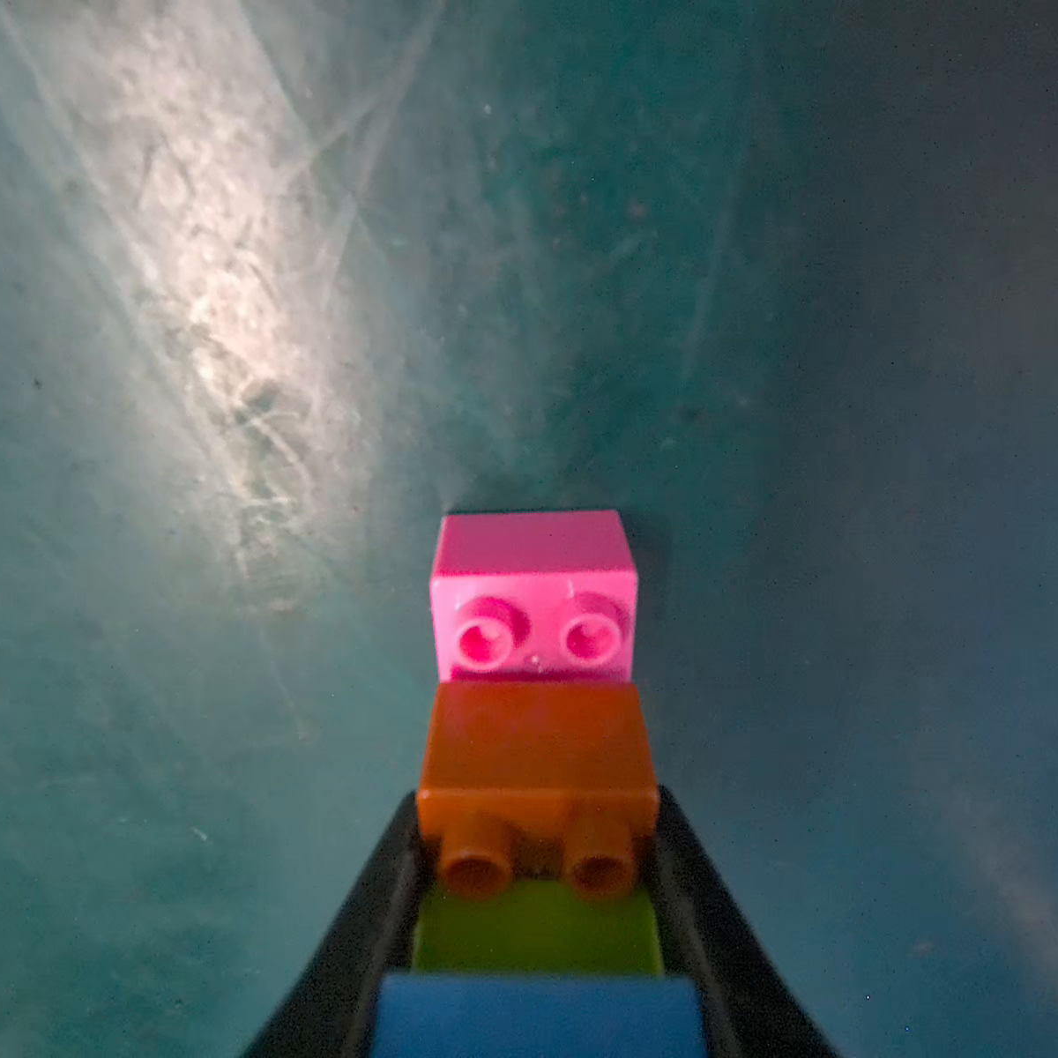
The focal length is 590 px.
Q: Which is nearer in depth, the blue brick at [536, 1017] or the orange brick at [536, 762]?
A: The blue brick.
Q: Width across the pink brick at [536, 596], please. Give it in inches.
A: 1.2 inches.
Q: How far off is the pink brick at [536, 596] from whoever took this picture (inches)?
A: 3.5 inches.
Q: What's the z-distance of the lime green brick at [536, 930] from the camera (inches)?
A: 2.9 inches.
